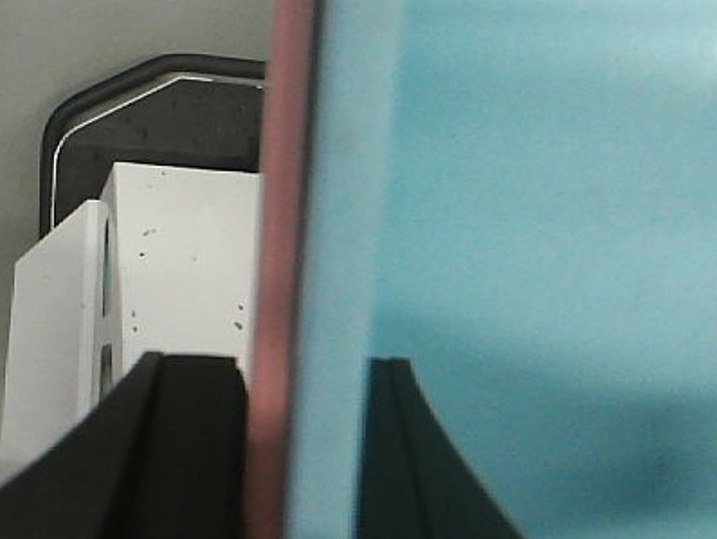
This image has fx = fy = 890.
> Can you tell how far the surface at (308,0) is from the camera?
approx. 79 millimetres
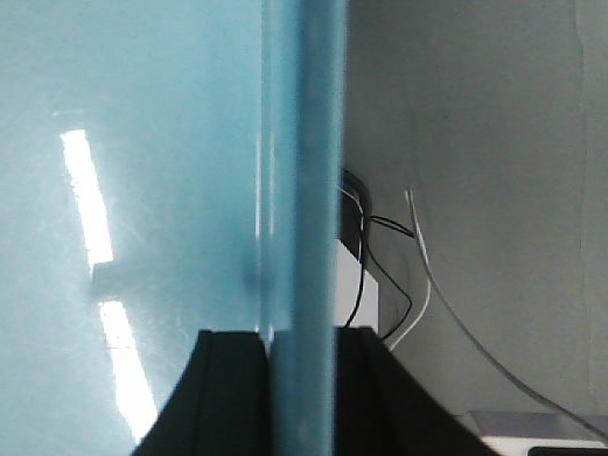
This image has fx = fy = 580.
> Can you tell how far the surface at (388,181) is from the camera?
approx. 1041 millimetres
